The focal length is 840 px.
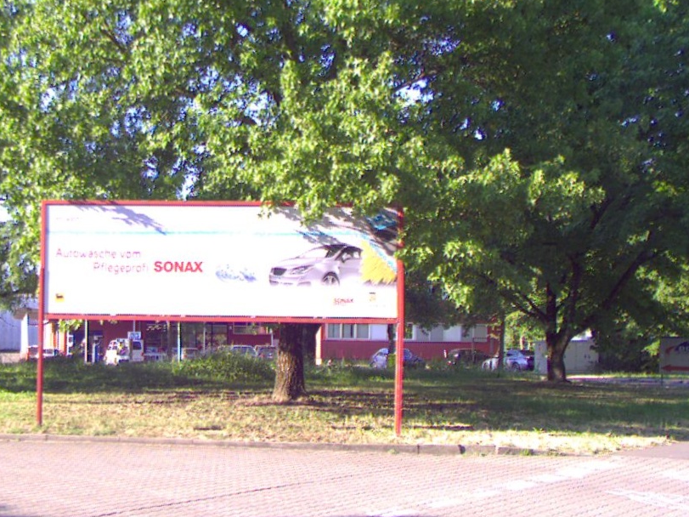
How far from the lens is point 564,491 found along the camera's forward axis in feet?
29.2

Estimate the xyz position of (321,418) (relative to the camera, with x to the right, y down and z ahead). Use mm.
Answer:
(-361, 2421, 13414)

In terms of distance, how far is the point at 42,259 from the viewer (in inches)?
453

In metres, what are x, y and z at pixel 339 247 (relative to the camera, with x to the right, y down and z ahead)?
(-0.10, -0.14, 12.21)

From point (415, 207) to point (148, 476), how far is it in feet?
19.8

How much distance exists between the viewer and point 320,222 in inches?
480

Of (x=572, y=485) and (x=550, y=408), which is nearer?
(x=572, y=485)

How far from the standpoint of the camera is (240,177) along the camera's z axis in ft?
40.6

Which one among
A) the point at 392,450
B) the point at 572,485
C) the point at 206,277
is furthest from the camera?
the point at 206,277

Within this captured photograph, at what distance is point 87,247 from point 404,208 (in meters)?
4.59

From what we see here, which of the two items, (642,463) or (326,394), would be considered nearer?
(642,463)

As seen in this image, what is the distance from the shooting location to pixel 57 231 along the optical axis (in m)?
11.6

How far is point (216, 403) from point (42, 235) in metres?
4.63

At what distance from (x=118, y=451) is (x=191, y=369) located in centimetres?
1132

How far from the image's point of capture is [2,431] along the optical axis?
10664mm

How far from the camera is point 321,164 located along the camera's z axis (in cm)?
1111

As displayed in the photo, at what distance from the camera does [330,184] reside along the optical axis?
37.1 feet

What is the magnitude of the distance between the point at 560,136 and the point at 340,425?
6.95 m

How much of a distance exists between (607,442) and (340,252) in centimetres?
429

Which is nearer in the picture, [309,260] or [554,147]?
[309,260]

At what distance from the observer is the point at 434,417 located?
1410 centimetres

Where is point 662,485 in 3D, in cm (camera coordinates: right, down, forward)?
(329, 235, 981)

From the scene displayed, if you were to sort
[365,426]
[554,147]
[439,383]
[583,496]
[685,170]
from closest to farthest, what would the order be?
[583,496] → [365,426] → [554,147] → [685,170] → [439,383]
